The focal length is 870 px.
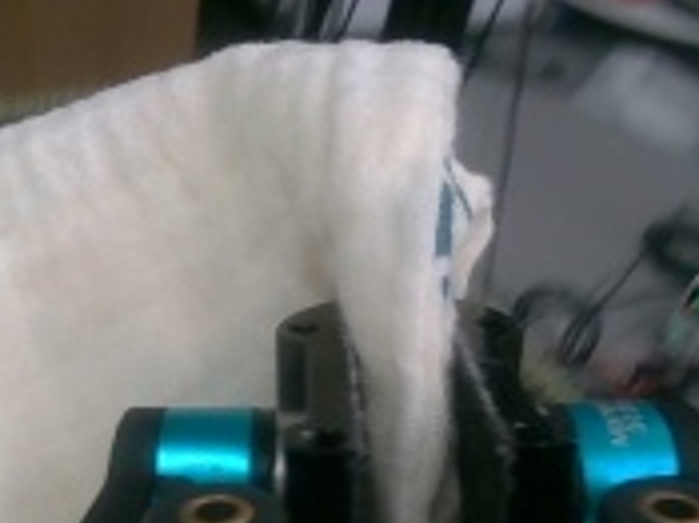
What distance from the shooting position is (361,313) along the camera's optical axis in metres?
0.097

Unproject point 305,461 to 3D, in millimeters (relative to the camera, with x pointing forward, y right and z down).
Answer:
(76, -4, 18)

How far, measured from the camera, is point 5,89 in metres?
1.673

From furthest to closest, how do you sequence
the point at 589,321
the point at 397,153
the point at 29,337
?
the point at 589,321 > the point at 29,337 > the point at 397,153

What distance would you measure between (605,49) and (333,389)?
8.802 ft

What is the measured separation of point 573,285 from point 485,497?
164.9 centimetres

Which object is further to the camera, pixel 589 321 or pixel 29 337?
pixel 589 321

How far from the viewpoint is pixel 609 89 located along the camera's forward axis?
239.3cm

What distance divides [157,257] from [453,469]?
7.7cm

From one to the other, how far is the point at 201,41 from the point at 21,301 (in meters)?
1.892

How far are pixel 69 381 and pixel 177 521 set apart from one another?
0.299ft

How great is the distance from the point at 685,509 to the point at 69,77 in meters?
1.801

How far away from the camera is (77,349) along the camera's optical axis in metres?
0.148

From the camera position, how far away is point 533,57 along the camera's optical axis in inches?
96.67

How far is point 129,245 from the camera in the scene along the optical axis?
0.497 ft

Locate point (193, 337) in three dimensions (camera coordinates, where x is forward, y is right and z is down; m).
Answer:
(0.145, -0.026, 0.013)

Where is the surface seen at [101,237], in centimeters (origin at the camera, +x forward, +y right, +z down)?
(15.3, -4.4, -0.4)

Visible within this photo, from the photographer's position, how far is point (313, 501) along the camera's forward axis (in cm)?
7.6

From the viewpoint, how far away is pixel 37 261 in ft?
0.502

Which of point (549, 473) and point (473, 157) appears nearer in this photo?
point (549, 473)

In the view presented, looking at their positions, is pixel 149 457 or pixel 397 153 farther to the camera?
pixel 397 153

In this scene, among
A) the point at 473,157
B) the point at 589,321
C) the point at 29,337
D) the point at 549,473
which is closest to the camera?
the point at 549,473

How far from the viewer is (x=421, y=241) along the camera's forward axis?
99 mm
